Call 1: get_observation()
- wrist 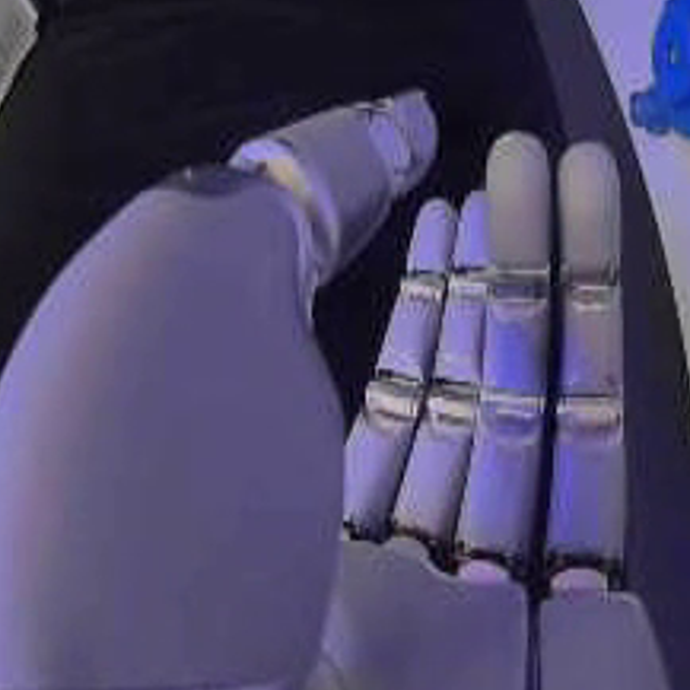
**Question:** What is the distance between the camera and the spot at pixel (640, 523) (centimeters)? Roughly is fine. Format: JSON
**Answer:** {"answer_cm": 26}

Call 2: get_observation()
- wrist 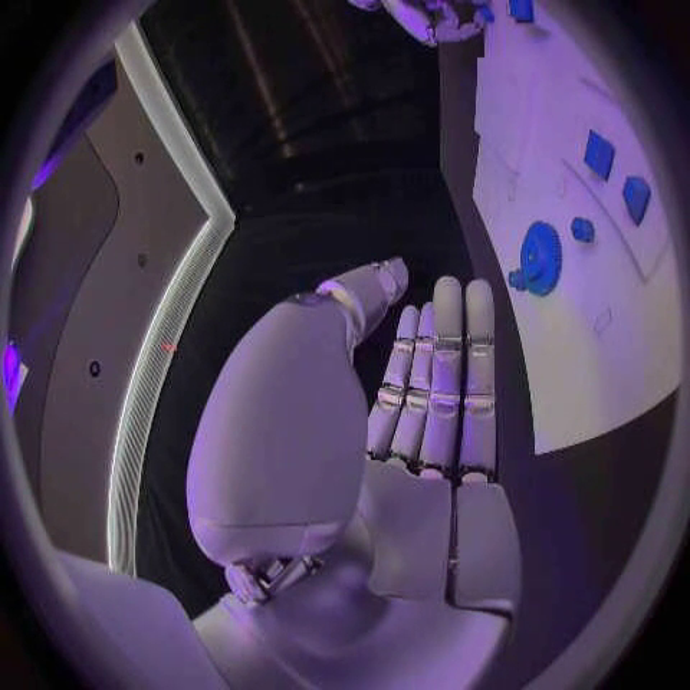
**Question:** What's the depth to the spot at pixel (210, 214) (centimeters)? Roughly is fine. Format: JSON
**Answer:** {"answer_cm": 126}

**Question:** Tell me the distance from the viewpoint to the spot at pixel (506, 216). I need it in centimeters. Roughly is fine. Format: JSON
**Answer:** {"answer_cm": 20}

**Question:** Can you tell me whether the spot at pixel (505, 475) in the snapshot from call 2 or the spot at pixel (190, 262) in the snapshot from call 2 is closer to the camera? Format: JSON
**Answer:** {"answer": "spot at pixel (505, 475) in the snapshot from call 2"}

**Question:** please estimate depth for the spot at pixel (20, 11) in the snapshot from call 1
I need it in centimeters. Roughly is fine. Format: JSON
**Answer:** {"answer_cm": 114}

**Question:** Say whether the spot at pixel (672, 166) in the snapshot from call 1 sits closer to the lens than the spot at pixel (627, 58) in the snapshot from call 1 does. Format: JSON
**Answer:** {"answer": true}

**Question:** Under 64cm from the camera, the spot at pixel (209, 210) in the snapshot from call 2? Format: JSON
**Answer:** {"answer": false}

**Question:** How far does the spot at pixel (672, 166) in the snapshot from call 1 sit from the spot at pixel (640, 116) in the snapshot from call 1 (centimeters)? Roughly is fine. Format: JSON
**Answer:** {"answer_cm": 3}

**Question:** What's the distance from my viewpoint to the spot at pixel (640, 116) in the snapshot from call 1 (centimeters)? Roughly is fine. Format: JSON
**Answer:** {"answer_cm": 19}

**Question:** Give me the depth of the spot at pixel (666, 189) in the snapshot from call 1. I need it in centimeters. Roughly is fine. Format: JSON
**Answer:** {"answer_cm": 20}

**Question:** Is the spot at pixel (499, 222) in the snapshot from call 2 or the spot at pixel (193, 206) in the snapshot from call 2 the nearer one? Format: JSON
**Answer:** {"answer": "spot at pixel (499, 222) in the snapshot from call 2"}

